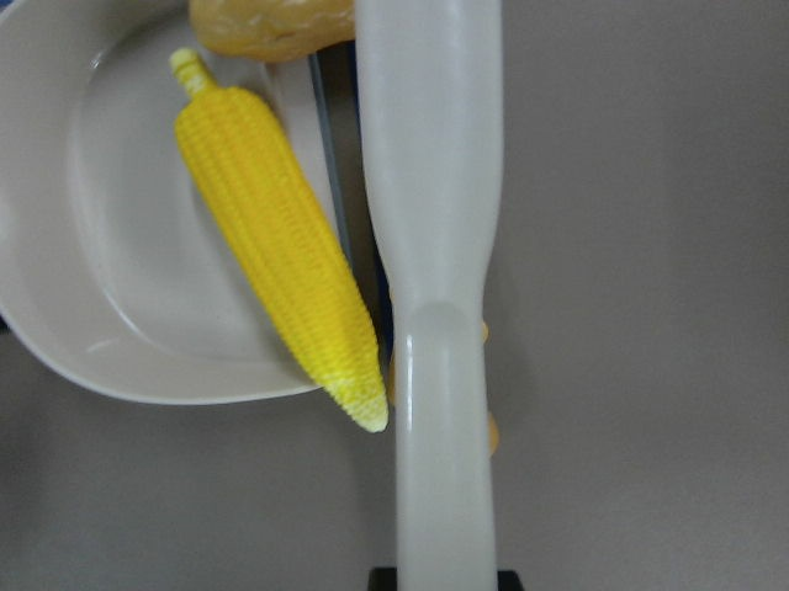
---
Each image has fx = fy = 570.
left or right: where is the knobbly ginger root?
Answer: left
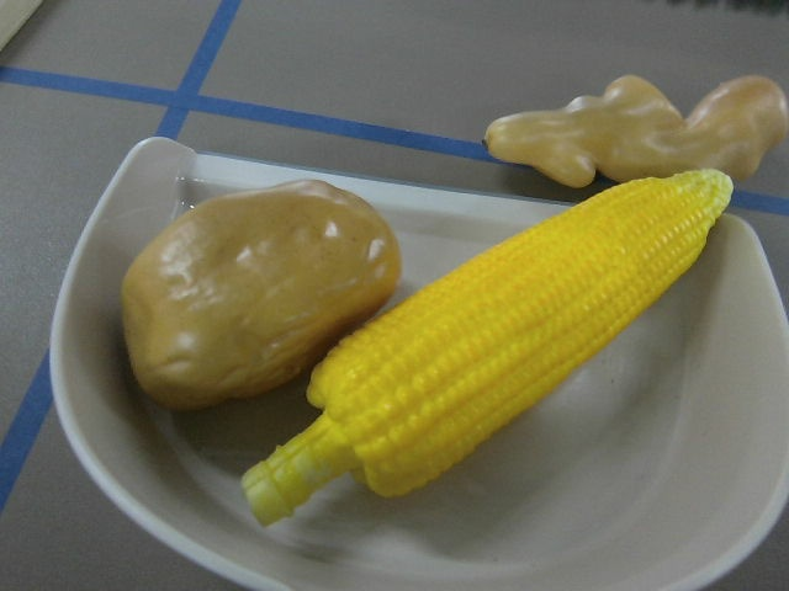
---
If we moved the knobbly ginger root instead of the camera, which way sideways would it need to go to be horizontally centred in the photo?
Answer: left
